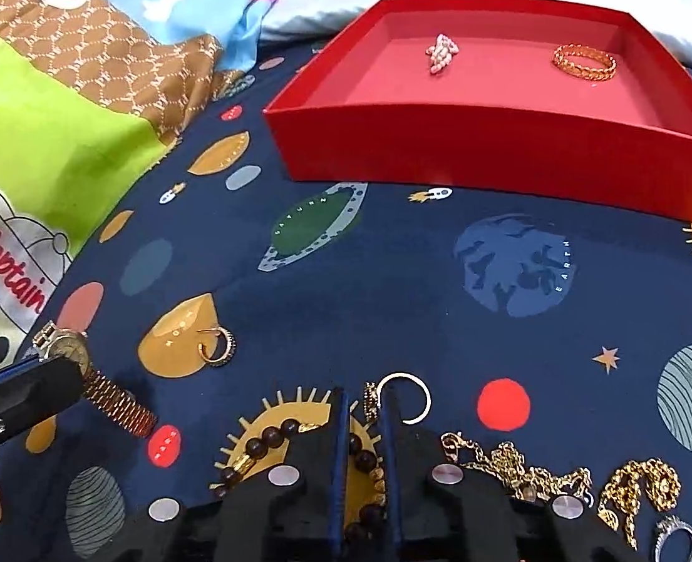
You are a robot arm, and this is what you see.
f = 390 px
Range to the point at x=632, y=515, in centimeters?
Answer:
around 8.5 cm
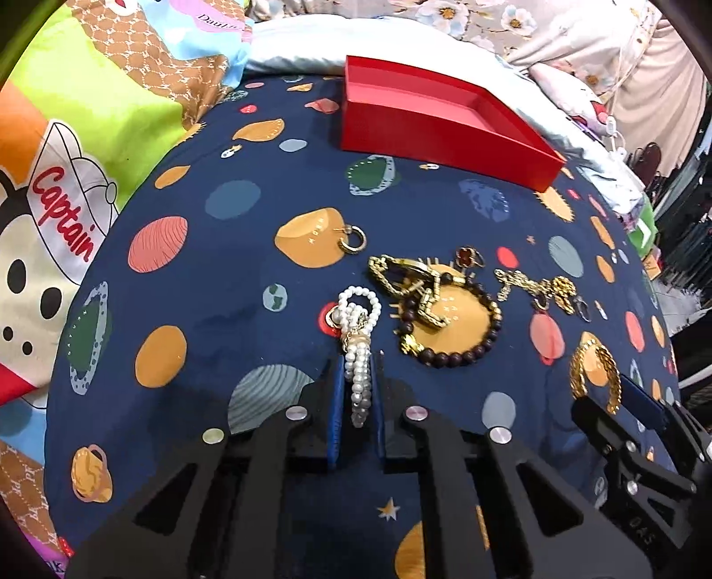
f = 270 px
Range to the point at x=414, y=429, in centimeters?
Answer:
around 7.2 cm
